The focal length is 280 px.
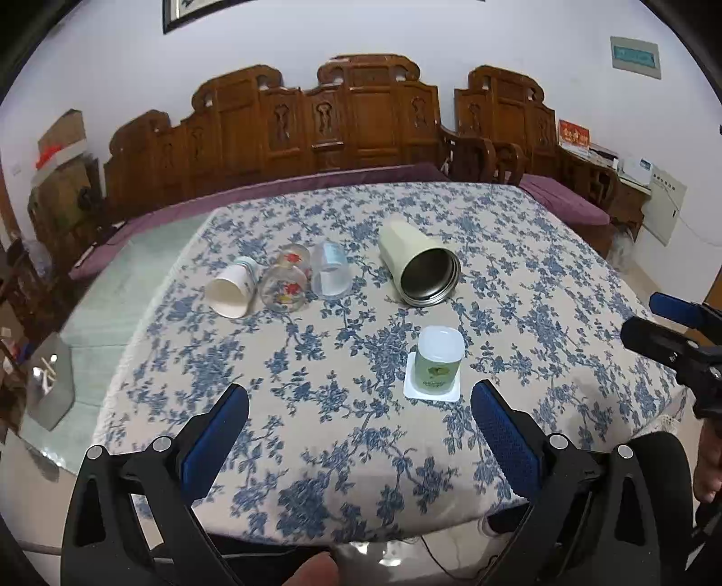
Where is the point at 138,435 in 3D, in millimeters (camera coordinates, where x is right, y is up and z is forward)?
(-285, -165, 239)

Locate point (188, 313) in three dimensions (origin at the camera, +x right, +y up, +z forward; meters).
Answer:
(-0.289, -0.013, 0.401)

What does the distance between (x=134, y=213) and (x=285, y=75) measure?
4.092ft

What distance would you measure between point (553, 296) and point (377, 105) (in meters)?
1.28

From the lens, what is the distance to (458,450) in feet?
0.77

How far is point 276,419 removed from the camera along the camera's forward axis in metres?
0.27

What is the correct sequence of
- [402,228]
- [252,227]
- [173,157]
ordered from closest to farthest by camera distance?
[402,228], [252,227], [173,157]

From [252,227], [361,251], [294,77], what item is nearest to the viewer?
[361,251]

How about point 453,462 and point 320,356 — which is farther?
point 320,356

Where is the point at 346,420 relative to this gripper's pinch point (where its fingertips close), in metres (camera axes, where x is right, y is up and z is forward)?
(-0.015, -0.083, 0.138)

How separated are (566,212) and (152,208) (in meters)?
2.19

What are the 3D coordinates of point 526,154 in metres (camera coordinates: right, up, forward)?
(0.983, 0.903, 1.255)

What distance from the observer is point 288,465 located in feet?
0.77

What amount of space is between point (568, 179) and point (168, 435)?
1.95m

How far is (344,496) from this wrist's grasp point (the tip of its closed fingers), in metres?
0.16

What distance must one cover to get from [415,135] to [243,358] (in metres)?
1.38

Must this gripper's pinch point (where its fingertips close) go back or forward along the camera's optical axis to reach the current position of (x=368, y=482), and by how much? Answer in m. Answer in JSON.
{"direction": "forward", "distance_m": 0.089}

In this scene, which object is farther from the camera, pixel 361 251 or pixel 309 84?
pixel 309 84

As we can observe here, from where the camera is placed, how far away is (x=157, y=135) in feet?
3.47

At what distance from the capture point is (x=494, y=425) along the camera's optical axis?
0.09 m

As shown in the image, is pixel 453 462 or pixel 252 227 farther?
pixel 252 227

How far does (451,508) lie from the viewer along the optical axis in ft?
0.63

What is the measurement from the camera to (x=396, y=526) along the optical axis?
18.5 centimetres

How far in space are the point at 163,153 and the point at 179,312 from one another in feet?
4.68

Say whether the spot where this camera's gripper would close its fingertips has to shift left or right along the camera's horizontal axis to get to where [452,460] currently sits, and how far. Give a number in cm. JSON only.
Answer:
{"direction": "right", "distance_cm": 8.9}

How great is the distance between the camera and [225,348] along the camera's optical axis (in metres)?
0.34

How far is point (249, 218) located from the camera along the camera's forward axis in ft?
2.14
